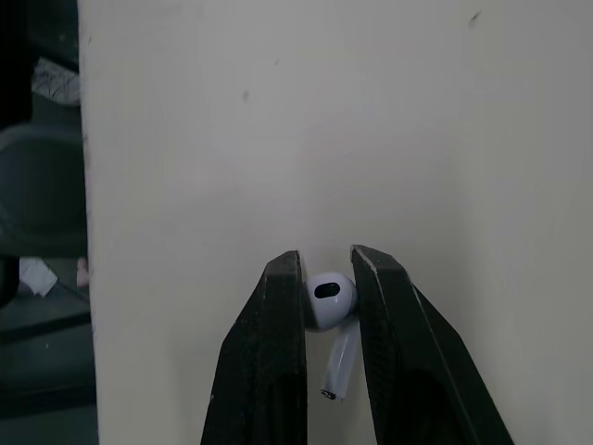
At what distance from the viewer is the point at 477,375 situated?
0.200 ft

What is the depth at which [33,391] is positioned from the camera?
34.96 inches

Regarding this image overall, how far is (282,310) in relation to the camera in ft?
0.233

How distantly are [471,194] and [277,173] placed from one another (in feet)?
0.219

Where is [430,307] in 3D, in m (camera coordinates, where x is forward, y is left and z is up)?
(0.073, -0.027, -0.017)

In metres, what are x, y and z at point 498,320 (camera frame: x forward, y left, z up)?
(0.120, -0.067, -0.032)

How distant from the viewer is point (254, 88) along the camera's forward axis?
12.9cm

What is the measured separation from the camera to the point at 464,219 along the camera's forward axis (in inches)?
4.82

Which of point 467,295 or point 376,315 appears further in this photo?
point 467,295

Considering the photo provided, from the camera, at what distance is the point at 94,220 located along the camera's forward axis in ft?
0.430

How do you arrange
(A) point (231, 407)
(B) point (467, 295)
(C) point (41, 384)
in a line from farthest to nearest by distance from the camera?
1. (C) point (41, 384)
2. (B) point (467, 295)
3. (A) point (231, 407)

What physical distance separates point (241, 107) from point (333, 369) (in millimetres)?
91

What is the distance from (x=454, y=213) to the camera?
123 mm

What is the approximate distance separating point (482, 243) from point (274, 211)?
0.071m

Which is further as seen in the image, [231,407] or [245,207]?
[245,207]

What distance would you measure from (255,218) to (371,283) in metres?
0.056

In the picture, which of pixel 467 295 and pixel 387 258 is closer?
pixel 387 258

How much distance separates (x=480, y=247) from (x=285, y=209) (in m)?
0.067

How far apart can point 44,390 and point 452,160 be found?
1.111 meters

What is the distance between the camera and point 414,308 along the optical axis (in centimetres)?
7.0

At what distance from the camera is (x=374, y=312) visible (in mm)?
75

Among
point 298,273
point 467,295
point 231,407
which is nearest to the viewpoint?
point 231,407

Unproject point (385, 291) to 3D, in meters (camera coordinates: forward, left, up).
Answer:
(0.073, -0.018, -0.014)
